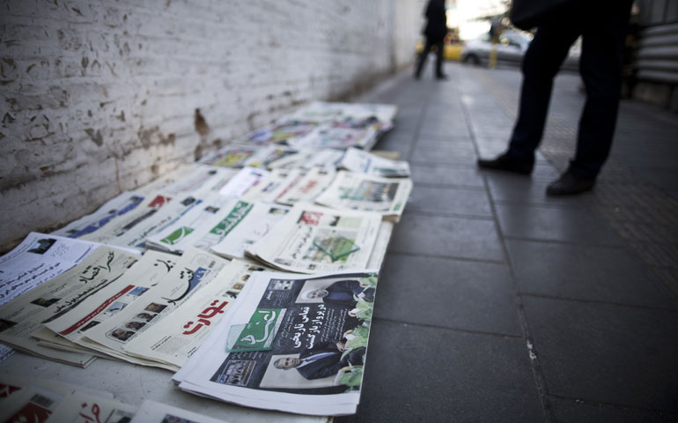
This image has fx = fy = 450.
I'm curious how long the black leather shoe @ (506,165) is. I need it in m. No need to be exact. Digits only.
0.26

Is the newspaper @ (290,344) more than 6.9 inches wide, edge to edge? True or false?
True

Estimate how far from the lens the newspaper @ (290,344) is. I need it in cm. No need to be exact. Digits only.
90

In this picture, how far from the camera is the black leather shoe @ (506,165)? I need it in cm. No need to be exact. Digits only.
210

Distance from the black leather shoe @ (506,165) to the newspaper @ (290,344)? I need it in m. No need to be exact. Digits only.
1.56

